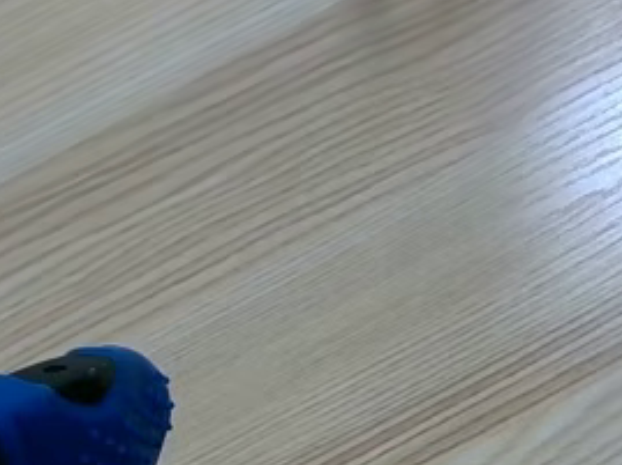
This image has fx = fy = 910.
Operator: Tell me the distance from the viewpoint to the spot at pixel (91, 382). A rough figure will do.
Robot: 10 cm
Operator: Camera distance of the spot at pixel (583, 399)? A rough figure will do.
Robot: 25 cm
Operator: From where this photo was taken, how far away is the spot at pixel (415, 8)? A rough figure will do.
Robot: 33 cm
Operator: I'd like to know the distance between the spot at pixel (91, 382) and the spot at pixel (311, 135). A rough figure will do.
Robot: 22 cm
